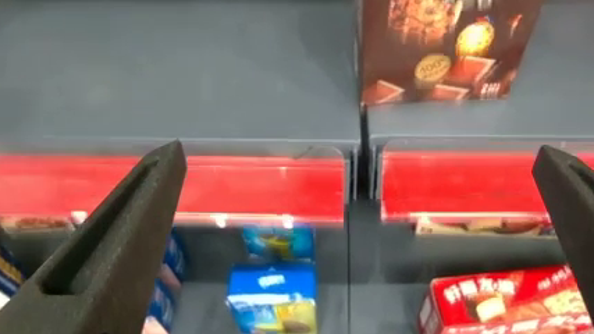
The spot at (326,208) appears at a camera distance of 29.0cm.
The camera sees the spot at (525,106) at a depth of 29.0cm.
The spot at (487,284) and the spot at (31,53) differ in depth, and the closer of them is the spot at (31,53).
When the spot at (266,237) and the spot at (358,35) are compared by distance to the camera, the closer is the spot at (358,35).
